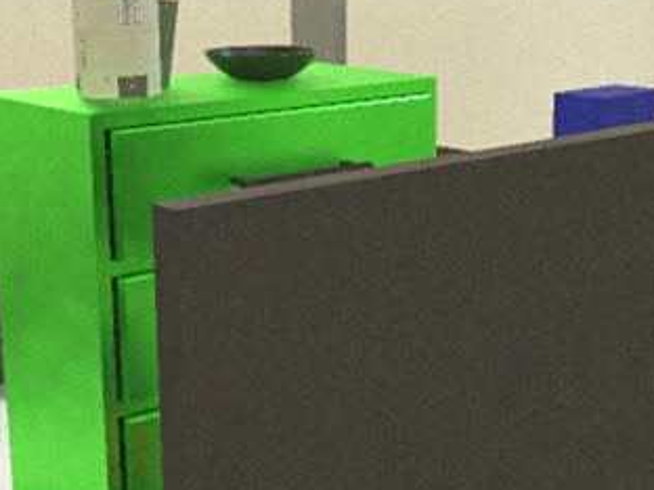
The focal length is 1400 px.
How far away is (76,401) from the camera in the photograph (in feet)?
4.242

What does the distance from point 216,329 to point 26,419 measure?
0.806 metres

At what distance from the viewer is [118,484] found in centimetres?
128.0

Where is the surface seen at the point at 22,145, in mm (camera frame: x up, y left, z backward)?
(92, 281, -1297)

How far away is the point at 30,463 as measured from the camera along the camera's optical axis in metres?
1.388

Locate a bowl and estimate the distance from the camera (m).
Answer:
(260,65), 1.395 m

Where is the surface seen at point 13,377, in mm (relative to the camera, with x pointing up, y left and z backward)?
(-132, 310, -1387)

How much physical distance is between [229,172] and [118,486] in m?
0.305

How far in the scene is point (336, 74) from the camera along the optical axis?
4.871ft

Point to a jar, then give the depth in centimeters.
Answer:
(116, 34), 124.1 centimeters

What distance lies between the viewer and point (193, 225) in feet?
1.990

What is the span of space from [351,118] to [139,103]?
0.220 metres

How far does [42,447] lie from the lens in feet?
4.465

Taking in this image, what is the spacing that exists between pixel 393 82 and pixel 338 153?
104 mm

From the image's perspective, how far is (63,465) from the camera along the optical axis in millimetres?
1333

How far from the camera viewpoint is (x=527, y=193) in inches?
29.47

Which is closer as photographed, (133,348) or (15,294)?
(133,348)
